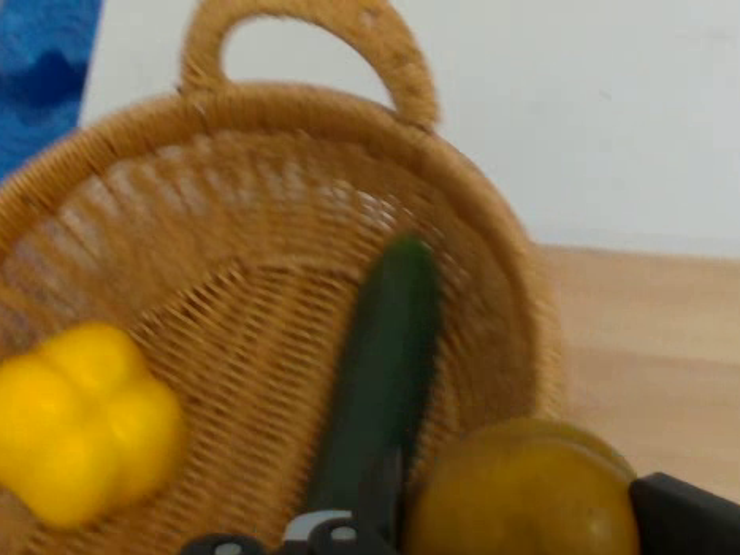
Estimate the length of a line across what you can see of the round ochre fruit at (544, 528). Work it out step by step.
Real span ≈ 4.1 cm
Endpoints: (406, 528), (636, 528)
Span in pixels = 636 − 406 = 230 px
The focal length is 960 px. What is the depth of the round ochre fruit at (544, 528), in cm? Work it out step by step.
Depth = focal length × real span ÷ span in pixels = 960 × 4.1 ÷ 230 = 17.1 cm
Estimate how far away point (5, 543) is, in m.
0.41
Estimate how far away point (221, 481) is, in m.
0.41
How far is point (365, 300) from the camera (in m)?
0.37
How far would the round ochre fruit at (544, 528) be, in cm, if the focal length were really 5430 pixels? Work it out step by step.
Depth = focal length × real span ÷ span in pixels = 5430 × 4.1 ÷ 230 = 96.8 cm
